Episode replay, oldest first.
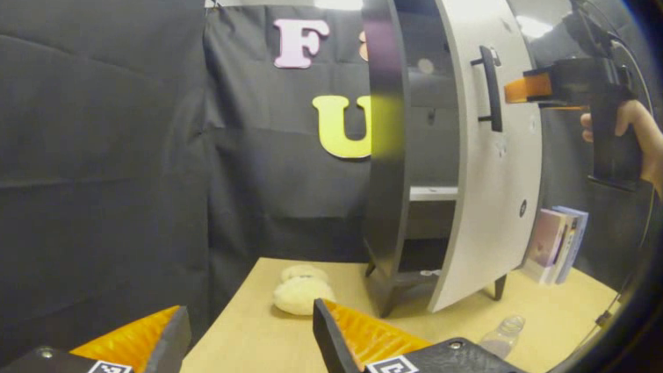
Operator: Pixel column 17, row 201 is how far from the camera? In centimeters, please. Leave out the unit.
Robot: 32.4
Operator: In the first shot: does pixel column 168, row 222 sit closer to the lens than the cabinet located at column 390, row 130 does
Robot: no
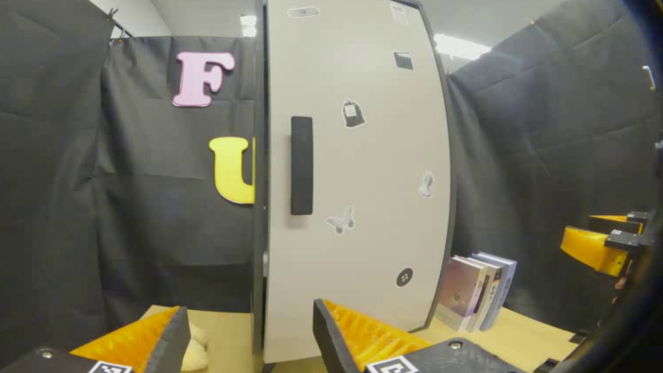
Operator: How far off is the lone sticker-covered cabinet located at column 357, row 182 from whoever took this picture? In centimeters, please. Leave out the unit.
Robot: 43.6
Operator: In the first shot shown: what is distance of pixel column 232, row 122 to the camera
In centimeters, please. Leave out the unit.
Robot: 121.2
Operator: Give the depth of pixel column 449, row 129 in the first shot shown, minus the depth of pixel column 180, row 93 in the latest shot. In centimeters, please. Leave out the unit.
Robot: -24.1
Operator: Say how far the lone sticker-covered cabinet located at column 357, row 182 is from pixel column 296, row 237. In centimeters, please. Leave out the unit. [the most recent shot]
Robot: 13.2
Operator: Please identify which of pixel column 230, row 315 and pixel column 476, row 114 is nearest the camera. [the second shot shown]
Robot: pixel column 230, row 315
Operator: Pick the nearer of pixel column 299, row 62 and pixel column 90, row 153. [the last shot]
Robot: pixel column 299, row 62
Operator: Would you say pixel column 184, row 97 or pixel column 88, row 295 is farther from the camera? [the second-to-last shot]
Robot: pixel column 184, row 97
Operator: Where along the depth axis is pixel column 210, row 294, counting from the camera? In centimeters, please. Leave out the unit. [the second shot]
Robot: 103.5
